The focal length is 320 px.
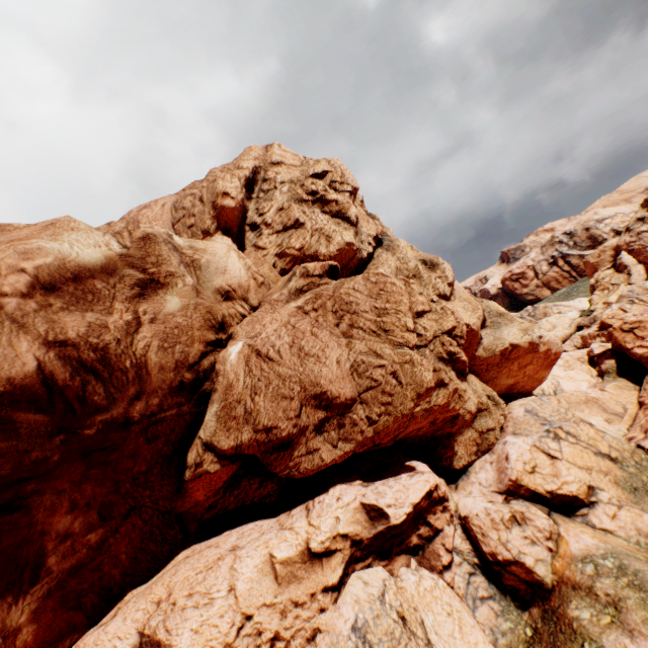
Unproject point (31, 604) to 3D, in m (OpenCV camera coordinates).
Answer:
(-8.16, 7.85, 9.05)

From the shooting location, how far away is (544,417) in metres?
19.1

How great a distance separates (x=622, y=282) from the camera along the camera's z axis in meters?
34.8

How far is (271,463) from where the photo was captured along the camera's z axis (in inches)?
536

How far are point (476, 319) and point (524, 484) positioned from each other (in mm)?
9040

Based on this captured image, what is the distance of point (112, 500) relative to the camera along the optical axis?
11234 mm

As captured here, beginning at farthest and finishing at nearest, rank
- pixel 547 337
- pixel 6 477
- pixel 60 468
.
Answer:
pixel 547 337 → pixel 60 468 → pixel 6 477

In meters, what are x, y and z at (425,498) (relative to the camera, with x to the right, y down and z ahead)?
(4.74, 8.14, 15.10)

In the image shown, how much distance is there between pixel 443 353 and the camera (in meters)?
17.0

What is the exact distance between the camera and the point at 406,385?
14.2 meters

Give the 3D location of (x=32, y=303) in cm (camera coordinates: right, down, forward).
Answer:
(-785, -56, 873)

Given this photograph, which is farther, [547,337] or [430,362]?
[547,337]

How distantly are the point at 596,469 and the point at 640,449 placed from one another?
14.3ft

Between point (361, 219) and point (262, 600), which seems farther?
point (361, 219)

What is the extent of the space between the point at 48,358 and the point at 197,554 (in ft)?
31.7

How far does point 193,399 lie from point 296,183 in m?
16.0

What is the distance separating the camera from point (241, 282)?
1698 centimetres

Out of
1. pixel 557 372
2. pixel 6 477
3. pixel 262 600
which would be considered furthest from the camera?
pixel 557 372

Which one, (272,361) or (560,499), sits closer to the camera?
(272,361)

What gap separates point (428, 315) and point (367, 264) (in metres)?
6.56

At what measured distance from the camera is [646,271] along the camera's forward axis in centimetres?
3334

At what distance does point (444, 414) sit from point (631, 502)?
30.3 feet

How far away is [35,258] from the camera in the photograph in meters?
9.16
